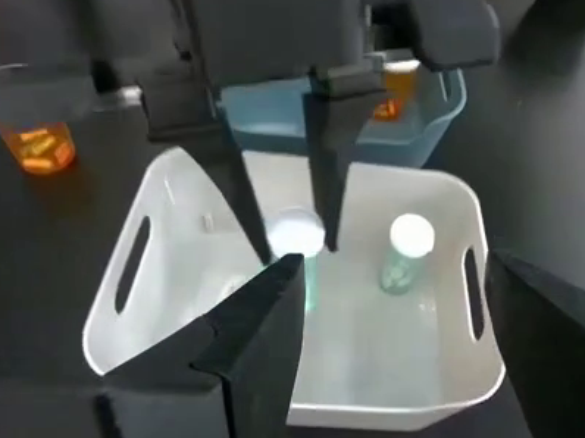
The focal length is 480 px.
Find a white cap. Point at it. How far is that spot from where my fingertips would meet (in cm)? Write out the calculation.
Where the fingertips would meet: pixel (407, 274), depth: about 10.9 cm
White cap: pixel (410, 232), depth: about 28.1 cm
Forward = object depth - fingertip depth = 28.1 - 10.9 = 17.2 cm
Right of the fingertips: about 1.9 cm
Down from the fingertips: about 0.5 cm
Straight-line distance = sqrt(forward^2 + right^2 + down^2) = sqrt(17.2^2 + 1.9^2 + 0.5^2) = 17.3 cm
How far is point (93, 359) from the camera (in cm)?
19.8
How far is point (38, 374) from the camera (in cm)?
26.5
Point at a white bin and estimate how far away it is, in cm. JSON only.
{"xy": [397, 368], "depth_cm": 29.1}
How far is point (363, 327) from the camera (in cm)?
30.6
